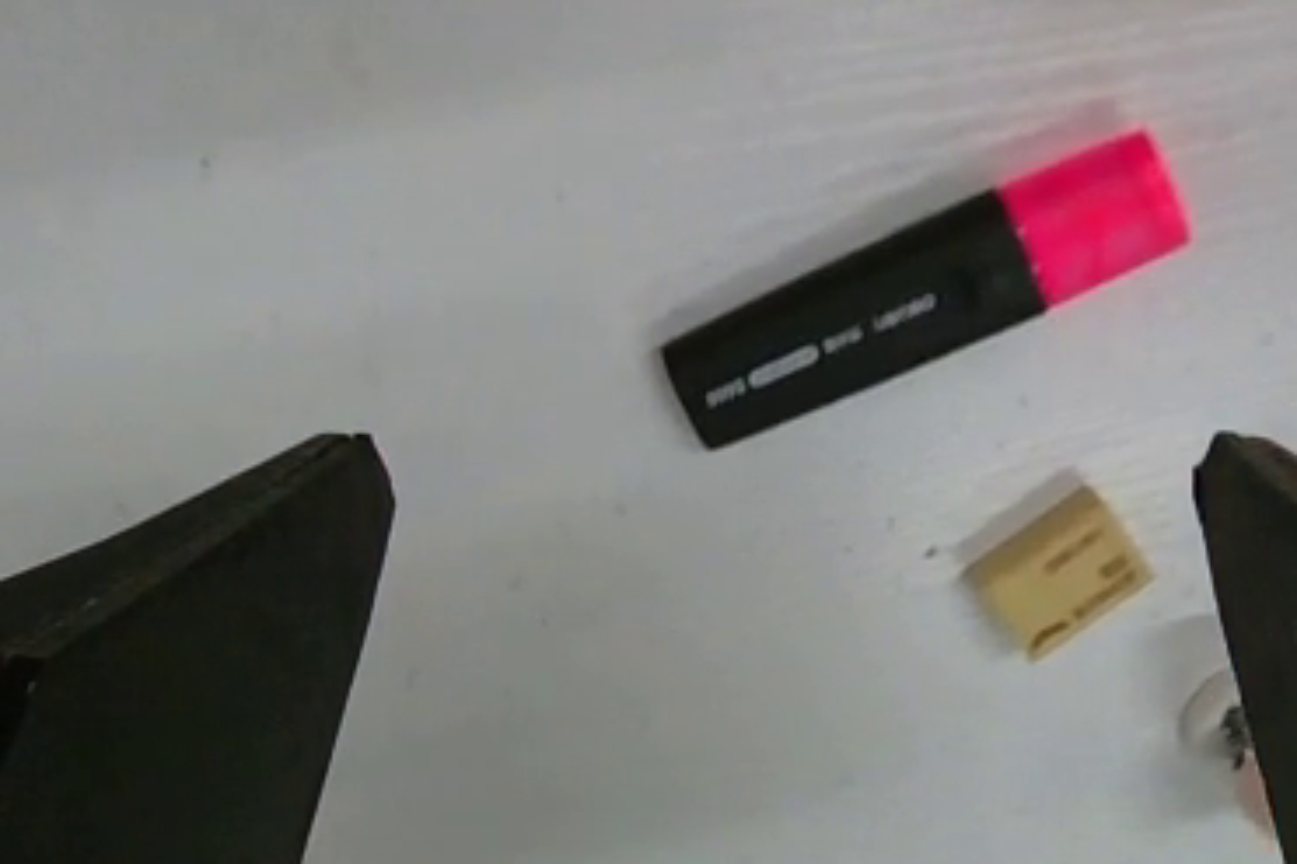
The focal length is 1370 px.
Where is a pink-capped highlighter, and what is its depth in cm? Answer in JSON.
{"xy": [924, 288], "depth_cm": 26.2}
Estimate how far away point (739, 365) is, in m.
0.262
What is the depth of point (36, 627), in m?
0.091
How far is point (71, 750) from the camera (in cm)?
9.0
